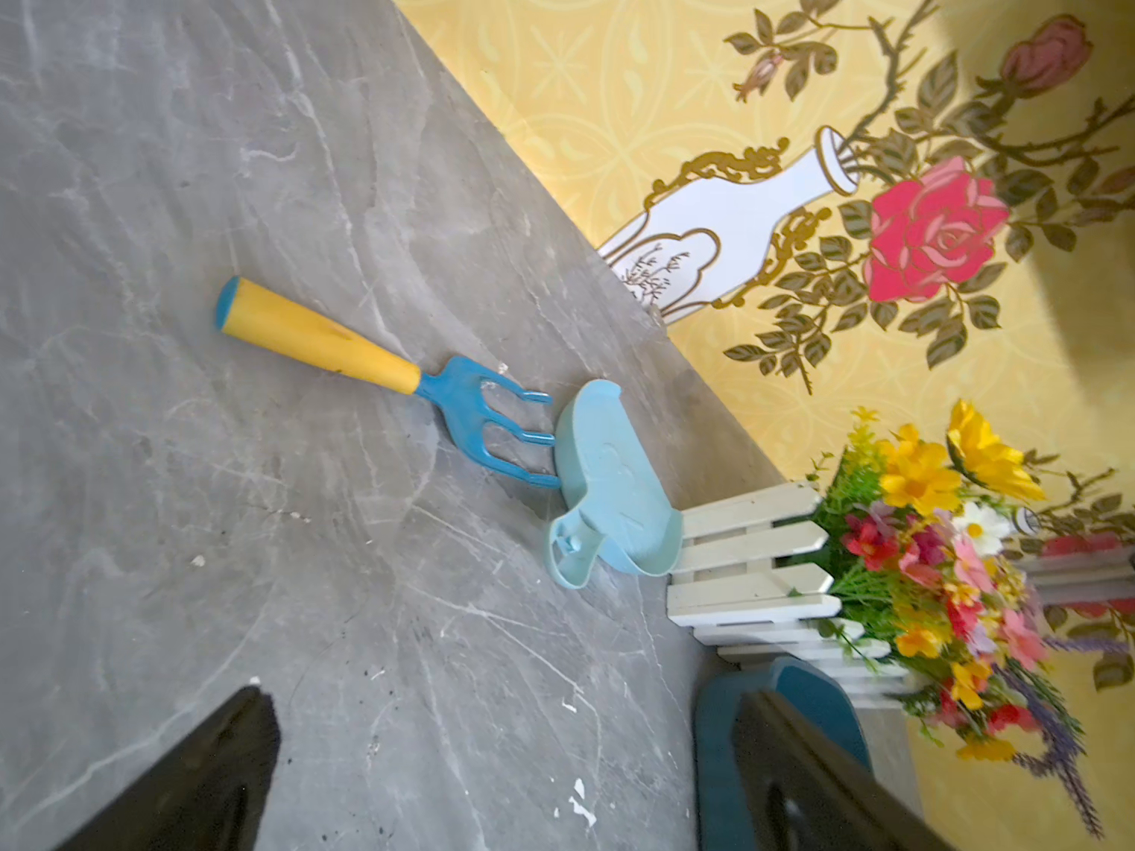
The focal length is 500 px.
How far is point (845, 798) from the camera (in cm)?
6.8
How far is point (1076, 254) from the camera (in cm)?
43.5
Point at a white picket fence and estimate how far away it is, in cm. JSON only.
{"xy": [750, 603], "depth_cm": 34.7}
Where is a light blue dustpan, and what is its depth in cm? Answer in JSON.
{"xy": [601, 439], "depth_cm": 40.8}
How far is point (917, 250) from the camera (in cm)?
46.8
